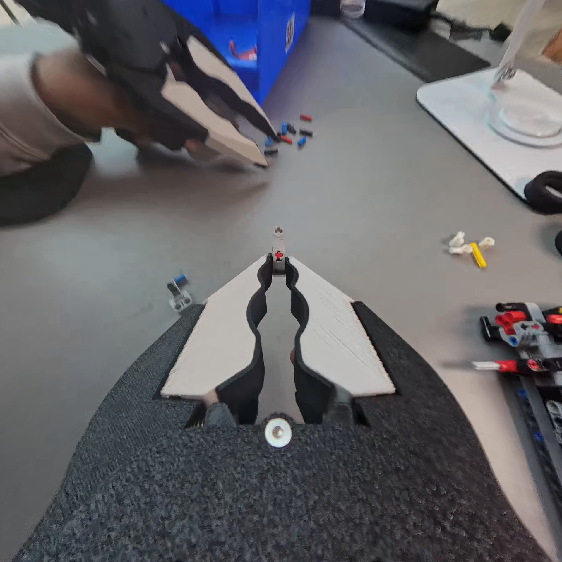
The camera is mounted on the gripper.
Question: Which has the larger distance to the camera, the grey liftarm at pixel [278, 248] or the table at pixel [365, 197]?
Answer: the table

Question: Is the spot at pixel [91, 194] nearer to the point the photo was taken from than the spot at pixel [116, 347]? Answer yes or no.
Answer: no

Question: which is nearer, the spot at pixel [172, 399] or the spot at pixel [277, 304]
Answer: the spot at pixel [172, 399]

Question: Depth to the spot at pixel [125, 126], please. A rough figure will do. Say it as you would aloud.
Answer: twenty-three centimetres

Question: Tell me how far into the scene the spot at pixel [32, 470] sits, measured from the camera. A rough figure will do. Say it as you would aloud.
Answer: fifteen centimetres

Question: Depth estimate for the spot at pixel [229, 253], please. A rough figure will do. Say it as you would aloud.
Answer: twenty-one centimetres

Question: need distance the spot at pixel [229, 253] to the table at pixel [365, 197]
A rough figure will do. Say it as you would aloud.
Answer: fifteen centimetres

